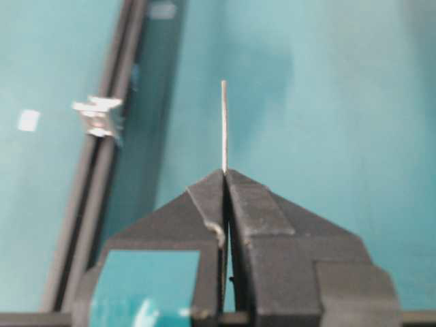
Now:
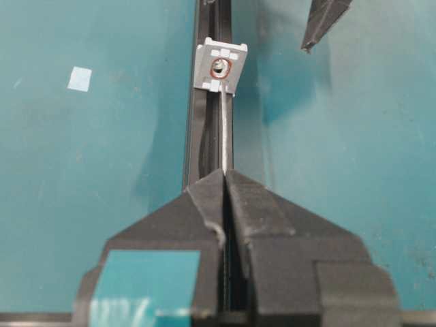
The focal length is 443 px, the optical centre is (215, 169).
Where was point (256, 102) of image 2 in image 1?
[162, 137]
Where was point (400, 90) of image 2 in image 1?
[299, 112]
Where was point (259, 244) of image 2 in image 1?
on the gripper
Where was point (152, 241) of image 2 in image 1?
on the gripper
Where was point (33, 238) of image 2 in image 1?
out of view
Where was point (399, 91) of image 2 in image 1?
[298, 113]
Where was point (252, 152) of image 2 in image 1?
[148, 183]
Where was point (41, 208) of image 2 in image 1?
out of view
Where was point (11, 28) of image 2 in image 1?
out of view
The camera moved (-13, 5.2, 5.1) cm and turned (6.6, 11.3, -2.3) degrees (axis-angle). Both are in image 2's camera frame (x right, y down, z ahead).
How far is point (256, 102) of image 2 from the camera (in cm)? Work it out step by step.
Same point in image 1: (162, 137)
Lens distortion: small
Corrected for the turn = (162, 137) rotated by (-6.6, -11.3, 2.3) degrees = (71, 184)
Parallax in x = 71 − 256 = -185 px
Pixels from centre = 71 − 215 = -144 px
Depth = (focal length × move right − pixels from centre × move ahead) / parallax = (443 × (-13) − (-144) × 5.1) / (-185) = (-5759 − (-734.4)) / (-185) = -5024.6 / (-185) = 27.2 cm
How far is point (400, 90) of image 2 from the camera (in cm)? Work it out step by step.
Same point in image 1: (299, 112)
Lens distortion: small
Corrected for the turn = (299, 112) rotated by (-6.6, -11.3, 2.3) degrees = (211, 166)
Parallax in x = 211 − 400 = -189 px
Pixels from centre = 211 − 215 = -4 px
Depth = (focal length × move right − pixels from centre × move ahead) / parallax = (443 × (-13) − (-4) × 5.1) / (-189) = (-5759 − (-20.4)) / (-189) = -5738.6 / (-189) = 30.4 cm
